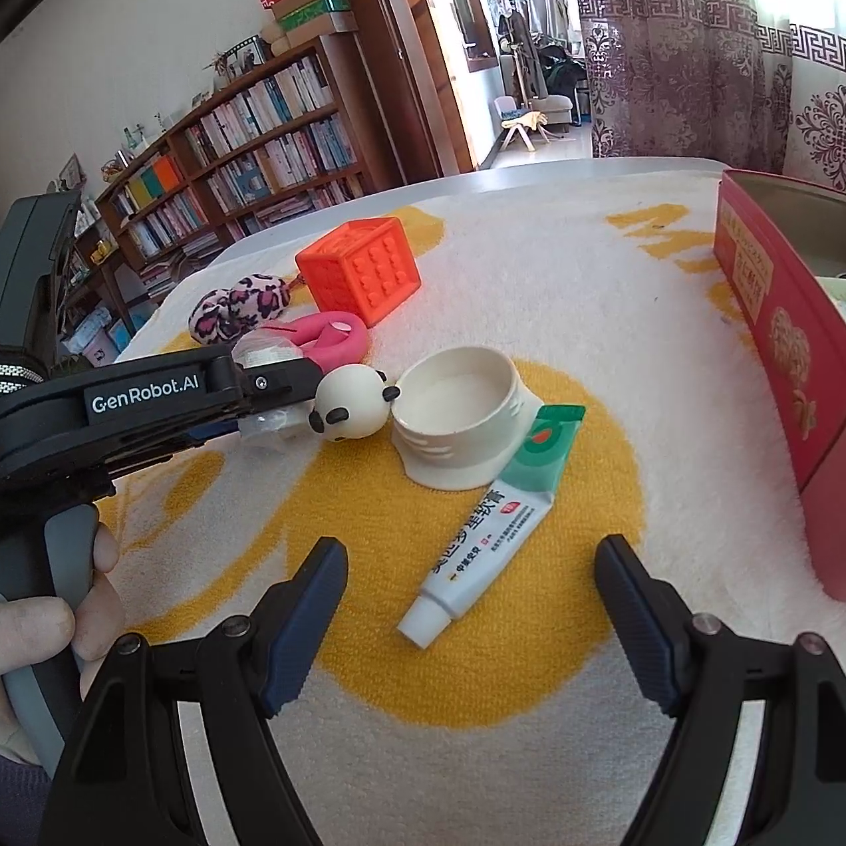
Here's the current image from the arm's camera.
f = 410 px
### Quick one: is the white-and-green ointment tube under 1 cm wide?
No

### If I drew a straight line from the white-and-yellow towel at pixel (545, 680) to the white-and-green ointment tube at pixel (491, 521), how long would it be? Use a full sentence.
Taking depth into account, the white-and-yellow towel and the white-and-green ointment tube are 5 cm apart.

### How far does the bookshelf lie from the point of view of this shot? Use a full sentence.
The depth at the bookshelf is 112 cm.

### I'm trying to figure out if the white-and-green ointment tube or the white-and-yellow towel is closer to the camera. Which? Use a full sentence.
Of the white-and-green ointment tube and the white-and-yellow towel, the shallower in depth is the white-and-yellow towel.

